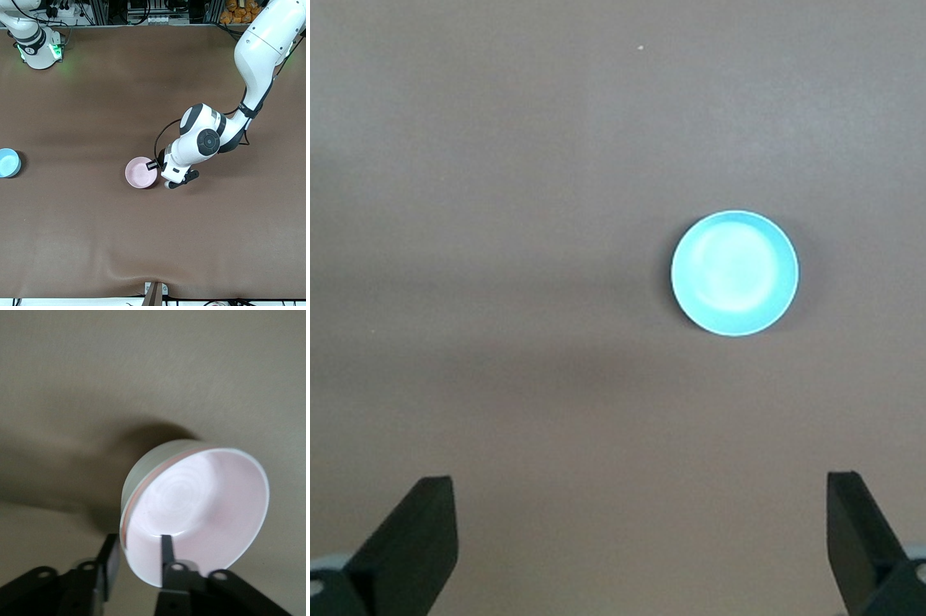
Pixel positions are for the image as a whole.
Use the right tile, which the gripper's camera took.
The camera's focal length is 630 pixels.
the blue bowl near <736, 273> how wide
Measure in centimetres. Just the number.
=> 12.4
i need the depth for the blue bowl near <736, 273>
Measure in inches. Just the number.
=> 25.1
